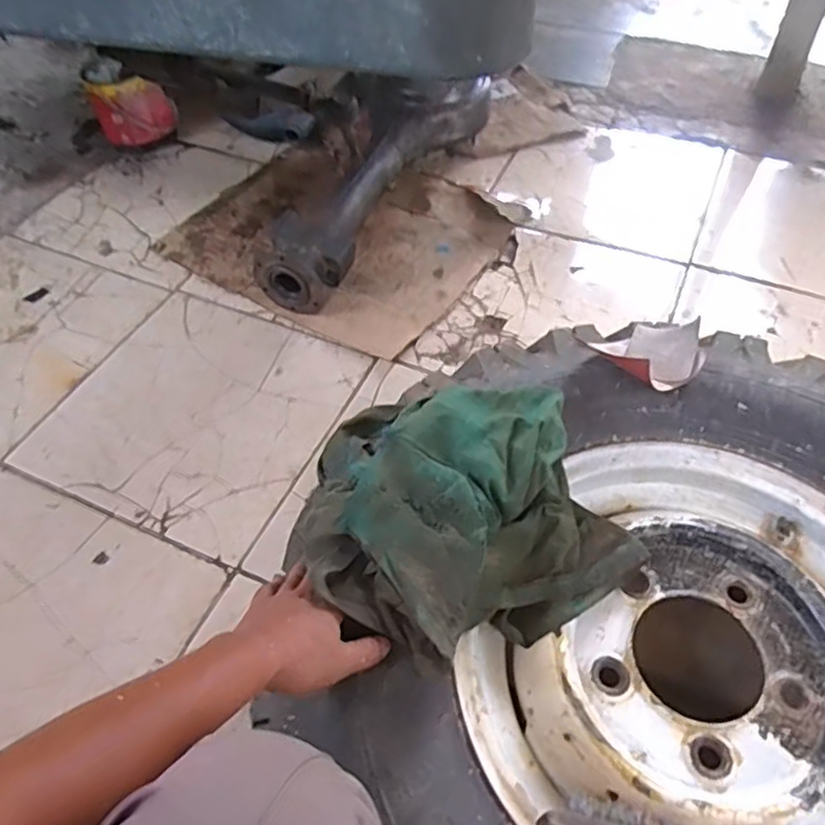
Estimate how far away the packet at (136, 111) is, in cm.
139.7
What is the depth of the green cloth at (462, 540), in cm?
62.6
